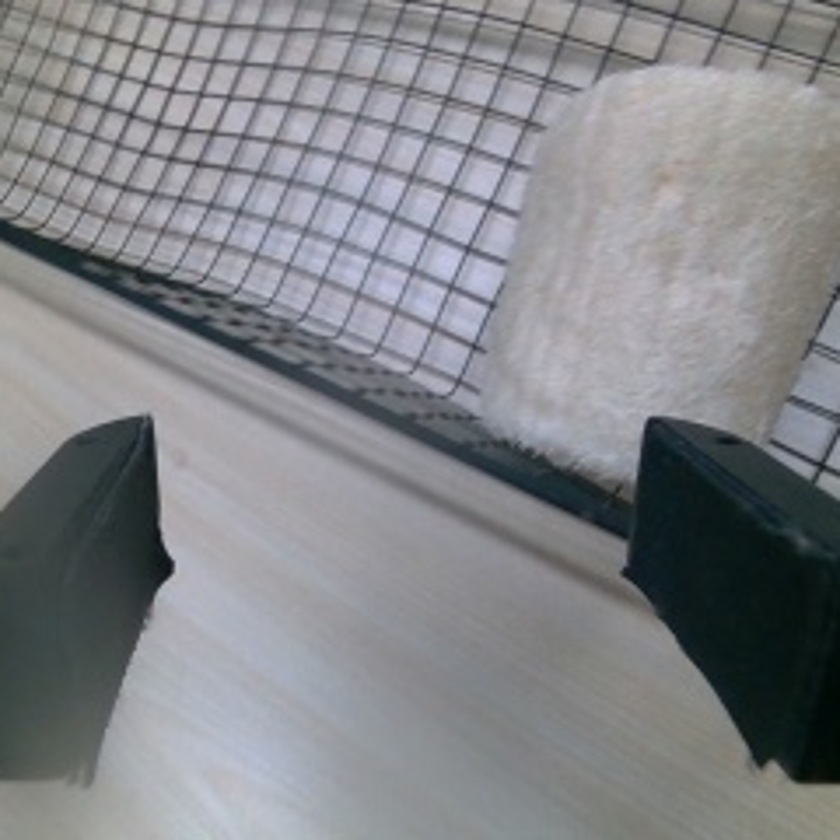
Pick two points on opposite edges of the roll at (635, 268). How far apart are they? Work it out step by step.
Physical size ≈ 6.0 cm
Edge pixels: (516, 234), (819, 321)
Apparent size = √((819 - 516)² + (321 - 234)²) = 315 px
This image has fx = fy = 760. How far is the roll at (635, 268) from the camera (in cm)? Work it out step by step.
Depth = focal length × physical size / apparent size = 760 × 6.0 / 315 = 14.5 cm
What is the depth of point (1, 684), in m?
0.069
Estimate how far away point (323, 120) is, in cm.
24.4
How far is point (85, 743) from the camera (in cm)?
7.5
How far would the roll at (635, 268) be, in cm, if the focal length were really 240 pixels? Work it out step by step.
Depth = focal length × physical size / apparent size = 240 × 6.0 / 315 = 4.6 cm
